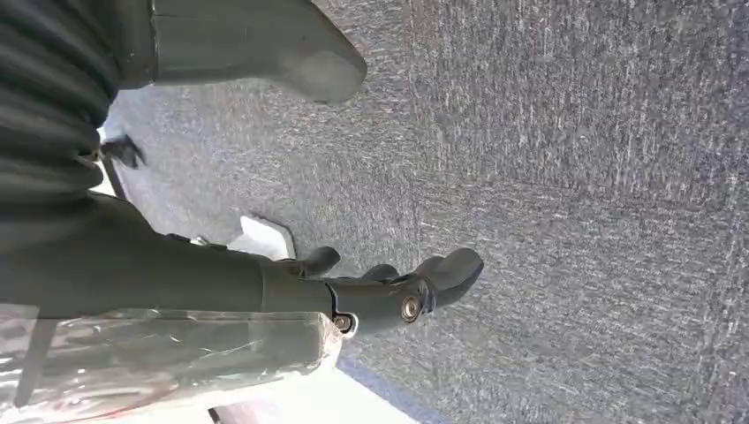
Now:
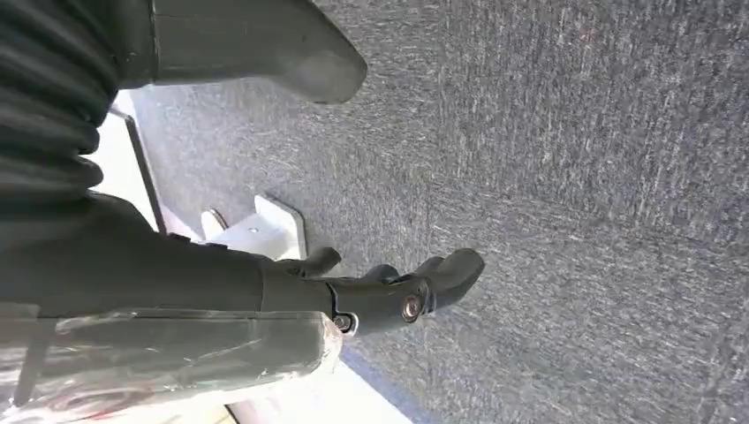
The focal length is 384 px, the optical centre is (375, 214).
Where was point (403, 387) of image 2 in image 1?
[410, 391]
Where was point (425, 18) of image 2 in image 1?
[390, 21]
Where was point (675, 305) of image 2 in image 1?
[662, 268]
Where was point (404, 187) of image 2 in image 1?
[387, 188]
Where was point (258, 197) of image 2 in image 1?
[244, 218]
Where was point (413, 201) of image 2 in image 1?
[399, 201]
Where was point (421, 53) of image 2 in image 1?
[390, 54]
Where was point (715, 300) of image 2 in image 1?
[700, 258]
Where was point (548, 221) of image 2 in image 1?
[531, 202]
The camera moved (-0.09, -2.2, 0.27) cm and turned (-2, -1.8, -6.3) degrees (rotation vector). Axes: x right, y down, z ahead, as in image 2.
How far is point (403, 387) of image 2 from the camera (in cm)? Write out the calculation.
Match in image 1: (410, 391)
Lens distortion: small
Without the rotation = (410, 391) rotated by (2, 1.8, 6.3) degrees = (403, 379)
Parallax in y = 379 - 387 = -8 px, too small to triangulate
Depth by eye ~ 110.5 cm
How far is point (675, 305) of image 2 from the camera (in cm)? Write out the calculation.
Match in image 1: (662, 268)
Lens distortion: small
Without the rotation = (662, 268) rotated by (2, 1.8, 6.3) degrees = (672, 288)
Parallax in y = 288 - 305 = -17 px
Pixels from centre = 288 - 214 = 74 px
Depth = (focal length * move down - pixels from centre * move ahead) / parallax = (384 * (-2.2) - 74 * 0.27) / (-17) = (-844.8 - 19.98) / (-17) = -864.78 / (-17) = 50.9 cm
